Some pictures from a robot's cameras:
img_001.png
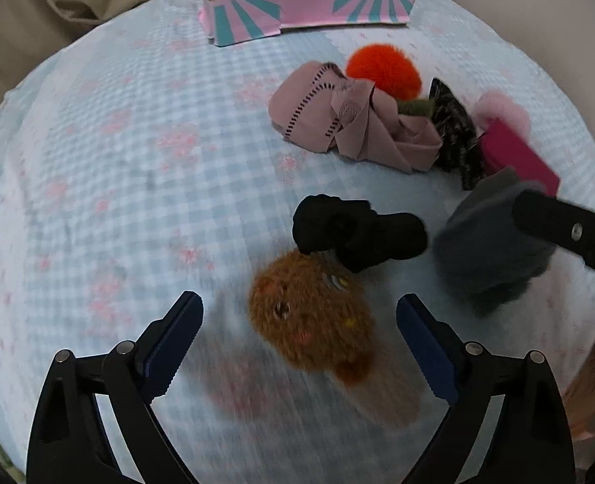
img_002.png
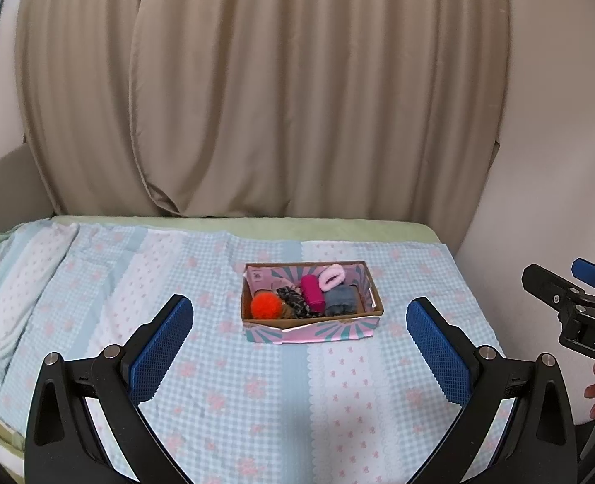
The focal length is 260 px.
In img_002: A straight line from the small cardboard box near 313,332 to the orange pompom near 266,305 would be 120 mm long.
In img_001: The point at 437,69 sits 239 mm from the camera.
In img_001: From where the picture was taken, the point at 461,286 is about 140 mm away.
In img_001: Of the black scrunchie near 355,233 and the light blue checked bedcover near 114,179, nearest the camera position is the black scrunchie.
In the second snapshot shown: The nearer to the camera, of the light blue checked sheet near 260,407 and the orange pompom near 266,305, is the light blue checked sheet.
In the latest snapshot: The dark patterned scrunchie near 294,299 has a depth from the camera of 595 mm.
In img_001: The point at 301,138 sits 180 mm from the camera.
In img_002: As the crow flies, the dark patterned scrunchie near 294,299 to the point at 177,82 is 721 mm.
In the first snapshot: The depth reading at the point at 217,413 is 116 mm.
